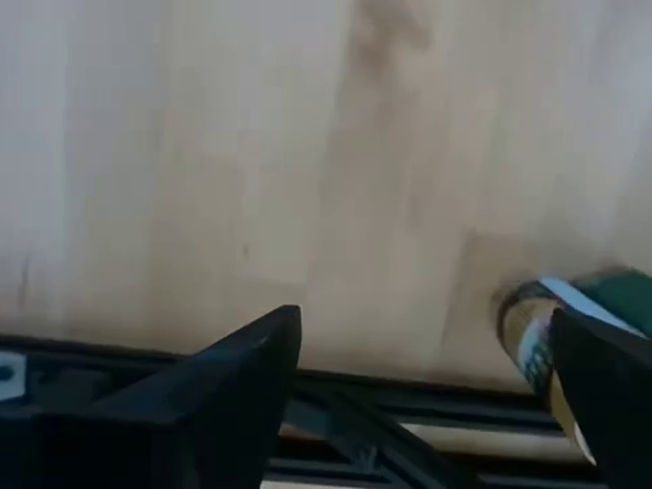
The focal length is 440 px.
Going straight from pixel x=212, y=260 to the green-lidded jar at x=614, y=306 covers 23.5 cm.
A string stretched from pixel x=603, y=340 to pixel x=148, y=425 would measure 7.7 cm.
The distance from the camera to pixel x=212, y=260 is 27.1 cm.
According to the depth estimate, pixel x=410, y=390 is 28.6 cm from the camera.
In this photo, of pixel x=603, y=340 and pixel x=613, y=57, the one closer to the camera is pixel x=603, y=340.
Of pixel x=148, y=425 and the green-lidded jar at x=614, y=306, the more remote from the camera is the green-lidded jar at x=614, y=306.
